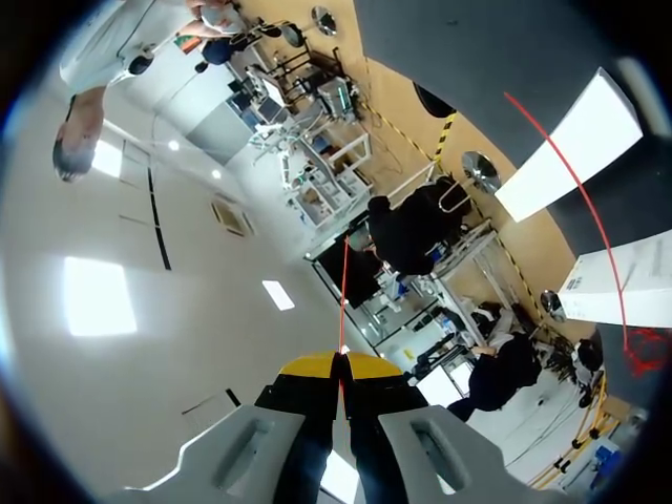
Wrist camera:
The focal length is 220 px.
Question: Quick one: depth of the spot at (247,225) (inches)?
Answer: Roughly 174.9 inches

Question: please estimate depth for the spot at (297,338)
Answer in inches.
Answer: Roughly 127.6 inches

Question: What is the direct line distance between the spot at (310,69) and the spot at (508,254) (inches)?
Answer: Roughly 113.5 inches

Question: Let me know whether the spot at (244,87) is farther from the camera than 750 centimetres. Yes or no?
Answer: No

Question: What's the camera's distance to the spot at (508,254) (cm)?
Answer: Roughly 163.1 centimetres

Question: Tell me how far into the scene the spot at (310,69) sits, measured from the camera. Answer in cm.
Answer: Roughly 187.0 centimetres

